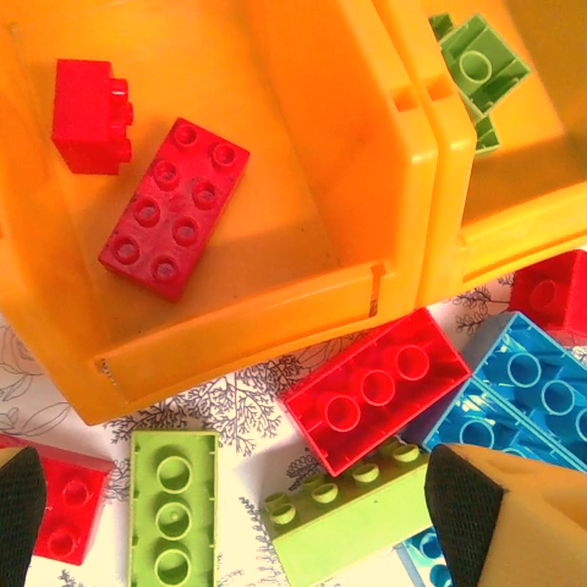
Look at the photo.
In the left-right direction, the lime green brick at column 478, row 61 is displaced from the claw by 9.2 centimetres to the right.
